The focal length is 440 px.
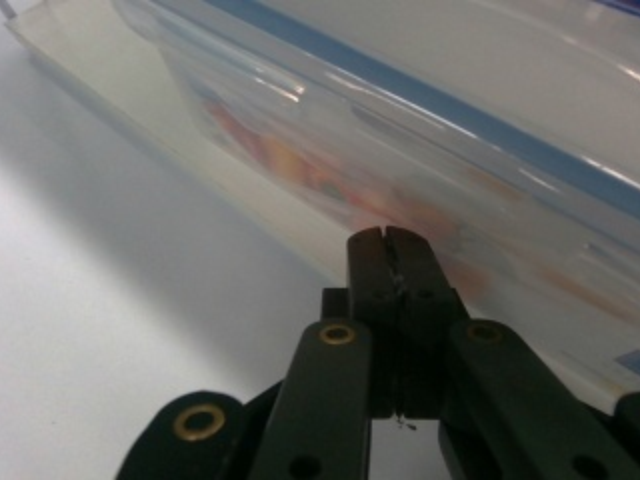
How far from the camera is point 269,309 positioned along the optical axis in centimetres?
14.2

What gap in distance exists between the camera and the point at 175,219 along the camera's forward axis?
15.9cm

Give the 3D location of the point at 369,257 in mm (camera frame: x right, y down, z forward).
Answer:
(11, 4, 92)

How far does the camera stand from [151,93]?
18.6 centimetres

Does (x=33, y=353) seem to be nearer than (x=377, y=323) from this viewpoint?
No

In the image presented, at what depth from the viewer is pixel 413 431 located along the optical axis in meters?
0.12

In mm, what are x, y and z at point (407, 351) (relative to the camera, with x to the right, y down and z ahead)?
(15, 20, 76)

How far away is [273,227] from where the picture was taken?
0.15m

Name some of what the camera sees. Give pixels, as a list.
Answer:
- clear plastic box [525,151]

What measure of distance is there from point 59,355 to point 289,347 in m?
0.07

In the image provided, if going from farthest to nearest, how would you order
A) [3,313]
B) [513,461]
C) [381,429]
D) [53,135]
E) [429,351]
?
[53,135] → [3,313] → [381,429] → [429,351] → [513,461]

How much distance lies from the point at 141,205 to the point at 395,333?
11.9 centimetres

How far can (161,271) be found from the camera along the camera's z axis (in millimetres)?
150

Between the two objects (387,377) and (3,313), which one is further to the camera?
(3,313)

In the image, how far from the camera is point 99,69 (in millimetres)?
193

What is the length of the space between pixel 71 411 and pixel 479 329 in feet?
0.40

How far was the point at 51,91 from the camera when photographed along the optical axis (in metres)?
0.19
